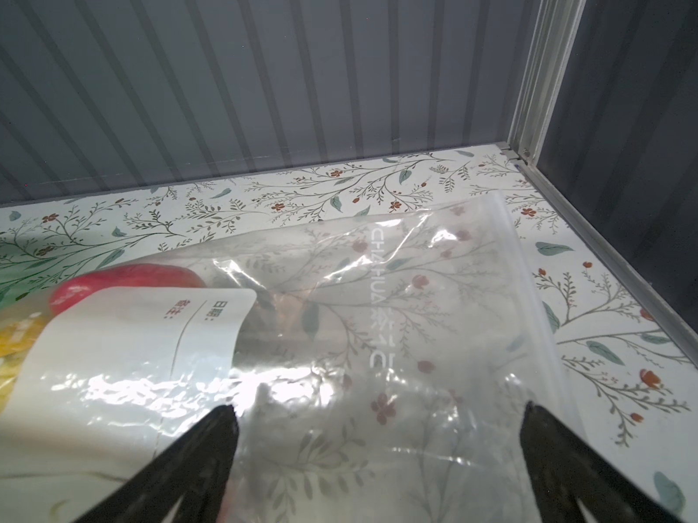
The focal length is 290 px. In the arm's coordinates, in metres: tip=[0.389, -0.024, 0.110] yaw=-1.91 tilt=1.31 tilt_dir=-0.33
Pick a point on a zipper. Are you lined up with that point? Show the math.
Zipper: pixel (524, 280)
Spot straight below the gripper: (385, 497)
Offset right in the image ≈ 0.124 m
Offset up in the image ≈ 0.138 m
Image right, in the arm's axes = (cos(yaw), sin(yaw)) = (cos(-1.91), sin(-1.91)) = (-0.333, -0.943)
Image up, in the arm's axes = (-sin(yaw), cos(yaw)) = (0.943, -0.333)
Move = offset right * image right + offset up * image up = 0.124 * (-0.333, -0.943) + 0.138 * (0.943, -0.333) = (0.089, -0.163) m
Target = tip + move = (0.389, -0.024) + (0.089, -0.163) = (0.478, -0.187) m
Distance to move = sqrt(0.089^2 + (-0.163)^2) = 0.186 m
Lined up (within 0.02 m)? 0.186 >= 0.02, so no
